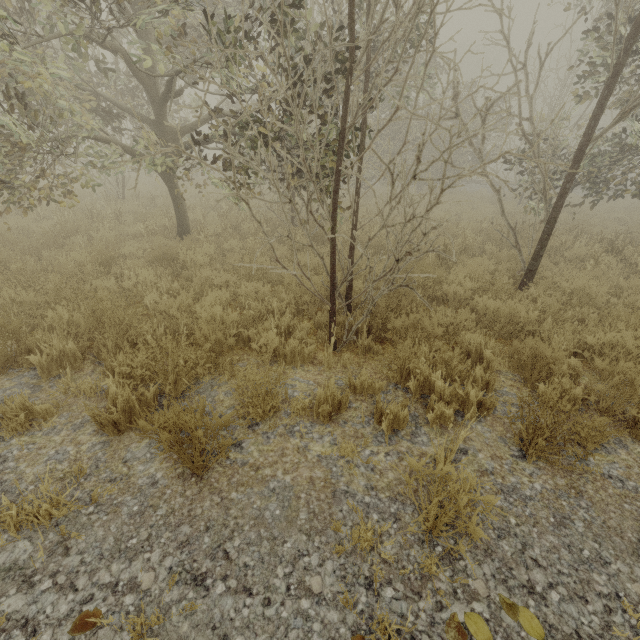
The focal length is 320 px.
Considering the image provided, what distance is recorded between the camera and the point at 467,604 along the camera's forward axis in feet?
6.14

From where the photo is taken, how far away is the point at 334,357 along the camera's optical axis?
427 centimetres

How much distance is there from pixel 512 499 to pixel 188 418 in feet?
8.16

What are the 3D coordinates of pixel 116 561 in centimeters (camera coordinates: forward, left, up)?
(197, 125, -149)

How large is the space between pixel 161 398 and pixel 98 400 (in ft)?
1.95

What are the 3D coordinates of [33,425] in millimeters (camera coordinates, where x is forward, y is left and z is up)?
(2857, 2558, -942)

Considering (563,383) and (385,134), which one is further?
(385,134)

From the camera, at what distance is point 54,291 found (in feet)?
14.9

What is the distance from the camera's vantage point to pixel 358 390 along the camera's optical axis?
3.43 meters

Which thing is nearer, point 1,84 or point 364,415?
point 364,415

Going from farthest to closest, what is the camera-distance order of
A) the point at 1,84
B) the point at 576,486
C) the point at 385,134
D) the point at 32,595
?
the point at 385,134
the point at 1,84
the point at 576,486
the point at 32,595

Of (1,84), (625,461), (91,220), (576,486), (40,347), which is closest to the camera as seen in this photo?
(576,486)

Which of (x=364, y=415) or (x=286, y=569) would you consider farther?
(x=364, y=415)

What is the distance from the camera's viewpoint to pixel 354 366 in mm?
4035

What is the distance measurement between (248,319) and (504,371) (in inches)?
136

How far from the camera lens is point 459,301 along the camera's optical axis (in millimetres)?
6246

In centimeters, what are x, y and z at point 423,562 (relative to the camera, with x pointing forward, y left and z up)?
(204, -66, -155)

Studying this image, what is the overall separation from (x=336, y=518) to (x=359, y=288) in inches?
160

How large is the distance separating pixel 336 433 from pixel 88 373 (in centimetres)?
283

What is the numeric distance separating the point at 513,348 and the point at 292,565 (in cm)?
322

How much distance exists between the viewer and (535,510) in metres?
2.39

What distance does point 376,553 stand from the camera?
207 cm

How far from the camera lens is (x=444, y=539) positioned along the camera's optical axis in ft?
7.15
